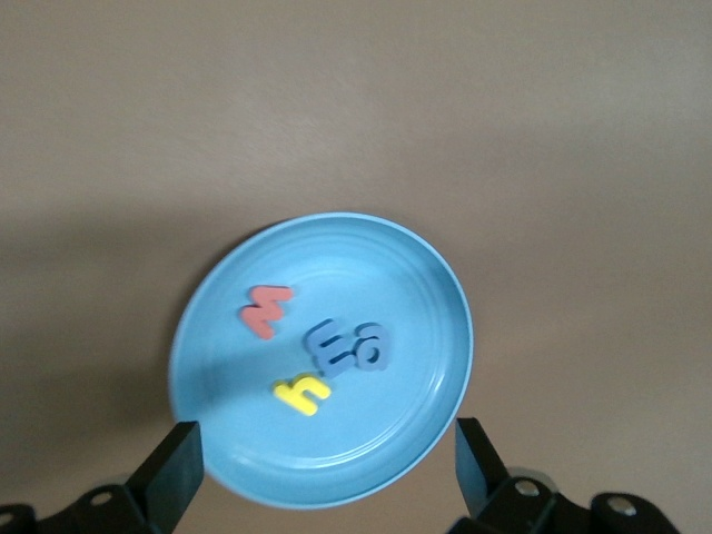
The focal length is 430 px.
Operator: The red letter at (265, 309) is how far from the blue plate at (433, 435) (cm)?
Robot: around 15cm
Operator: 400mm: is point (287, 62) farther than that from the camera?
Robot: no
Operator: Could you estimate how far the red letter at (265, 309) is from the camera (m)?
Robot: around 0.27m
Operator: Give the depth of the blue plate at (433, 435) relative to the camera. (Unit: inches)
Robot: around 12in
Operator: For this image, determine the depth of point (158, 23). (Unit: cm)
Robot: around 23cm
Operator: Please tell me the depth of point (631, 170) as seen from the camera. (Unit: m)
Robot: around 0.35m
